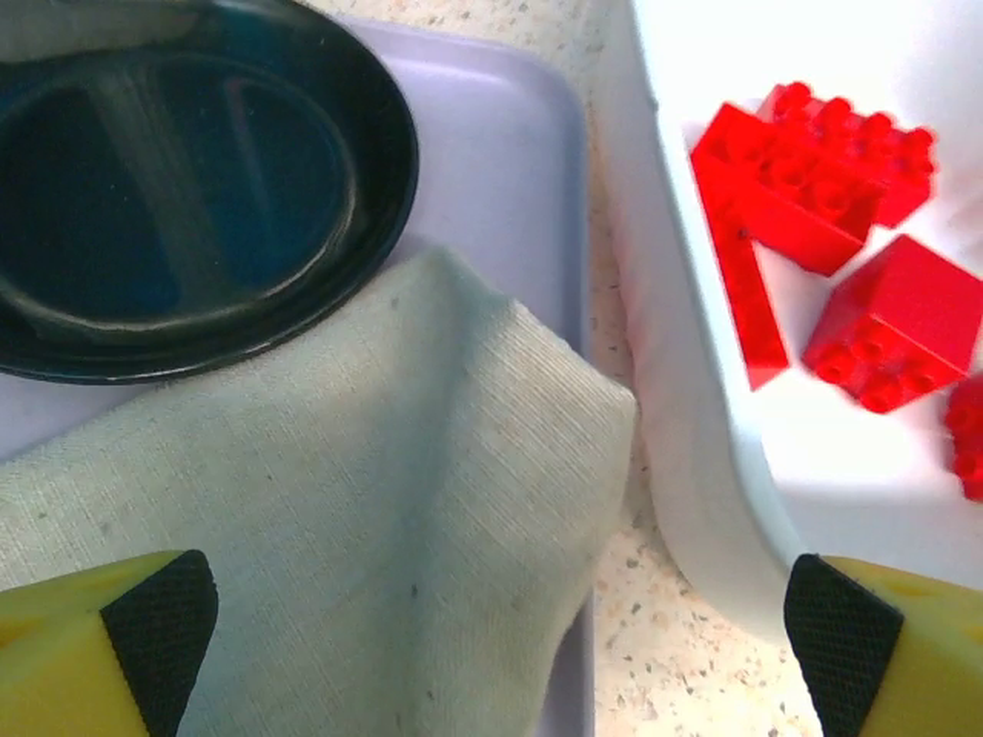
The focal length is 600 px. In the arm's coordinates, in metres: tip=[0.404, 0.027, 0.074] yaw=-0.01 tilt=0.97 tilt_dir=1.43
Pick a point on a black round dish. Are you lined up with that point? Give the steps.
Black round dish: pixel (169, 185)
Where the gripper would land if it went straight down: (482, 600)
Error right in the image ≈ -0.090 m
Error up in the image ≈ 0.114 m
Image right, in the arm's axes = (cos(yaw), sin(yaw)) = (cos(-0.01), sin(-0.01)) = (1.000, -0.010)
Image up, in the arm's axes = (-sin(yaw), cos(yaw)) = (0.010, 1.000)
Move = error right × image right + error up × image up = -0.090 × (1.000, -0.010) + 0.114 × (0.010, 1.000) = (-0.089, 0.115) m
Target = tip + move = (0.404, 0.027) + (-0.089, 0.115) = (0.315, 0.142) m
Distance to move = √((-0.089)² + 0.115²) = 0.145 m
Lined up (within 0.02 m)? 0.145 ≥ 0.02, so no
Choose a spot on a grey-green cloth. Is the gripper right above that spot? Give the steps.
Grey-green cloth: pixel (338, 507)
Where the gripper would land if it went straight down: (482, 600)
Error right in the image ≈ -0.029 m
Error up in the image ≈ 0.020 m
Image right, in the arm's axes = (cos(yaw), sin(yaw)) = (cos(-0.01), sin(-0.01)) = (1.000, -0.010)
Image up, in the arm's axes = (-sin(yaw), cos(yaw)) = (0.010, 1.000)
Move = error right × image right + error up × image up = -0.029 × (1.000, -0.010) + 0.020 × (0.010, 1.000) = (-0.029, 0.020) m
Target = tip + move = (0.404, 0.027) + (-0.029, 0.020) = (0.375, 0.047) m
Distance to move = √((-0.029)² + 0.020²) = 0.035 m
Lined up (within 0.02 m)? 0.035 ≥ 0.02, so no
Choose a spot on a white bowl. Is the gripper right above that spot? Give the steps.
White bowl: pixel (693, 446)
Where the gripper would land if it went straight down: (482, 600)
Error right in the image ≈ 0.044 m
Error up in the image ≈ 0.031 m
Image right, in the arm's axes = (cos(yaw), sin(yaw)) = (cos(-0.01), sin(-0.01)) = (1.000, -0.010)
Image up, in the arm's axes = (-sin(yaw), cos(yaw)) = (0.010, 1.000)
Move = error right × image right + error up × image up = 0.044 × (1.000, -0.010) + 0.031 × (0.010, 1.000) = (0.044, 0.031) m
Target = tip + move = (0.404, 0.027) + (0.044, 0.031) = (0.448, 0.058) m
Distance to move = √(0.044² + 0.031²) = 0.054 m
Lined up (within 0.02 m)? 0.054 ≥ 0.02, so no
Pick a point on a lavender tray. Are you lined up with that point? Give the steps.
Lavender tray: pixel (507, 154)
Where the gripper would land if it went straight down: (482, 600)
Error right in the image ≈ 0.011 m
Error up in the image ≈ 0.154 m
Image right, in the arm's axes = (cos(yaw), sin(yaw)) = (cos(-0.01), sin(-0.01)) = (1.000, -0.010)
Image up, in the arm's axes = (-sin(yaw), cos(yaw)) = (0.010, 1.000)
Move = error right × image right + error up × image up = 0.011 × (1.000, -0.010) + 0.154 × (0.010, 1.000) = (0.013, 0.154) m
Target = tip + move = (0.404, 0.027) + (0.013, 0.154) = (0.417, 0.181) m
Distance to move = √(0.013² + 0.154²) = 0.155 m
Lined up (within 0.02 m)? 0.155 ≥ 0.02, so no
